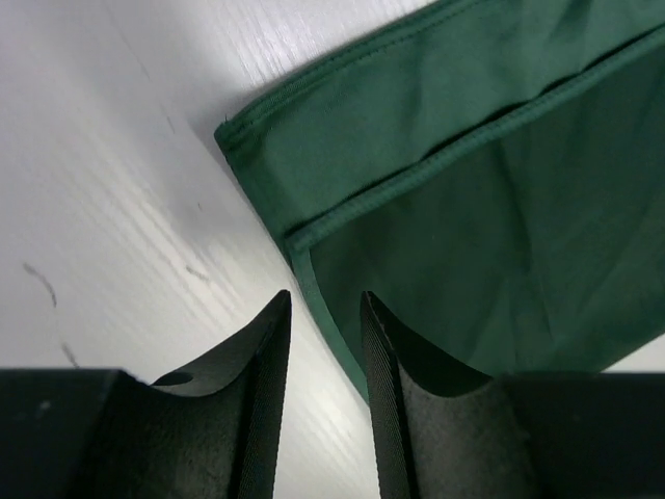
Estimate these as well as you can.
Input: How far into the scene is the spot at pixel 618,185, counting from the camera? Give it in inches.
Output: 8.4 inches
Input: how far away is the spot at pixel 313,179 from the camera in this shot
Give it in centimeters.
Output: 16.3 centimeters
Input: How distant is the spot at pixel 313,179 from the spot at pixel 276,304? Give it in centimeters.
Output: 5.8 centimeters
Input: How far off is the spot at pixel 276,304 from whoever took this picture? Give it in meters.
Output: 0.129 meters
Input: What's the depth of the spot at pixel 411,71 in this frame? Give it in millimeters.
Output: 155 millimeters
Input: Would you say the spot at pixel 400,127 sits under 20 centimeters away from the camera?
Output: Yep
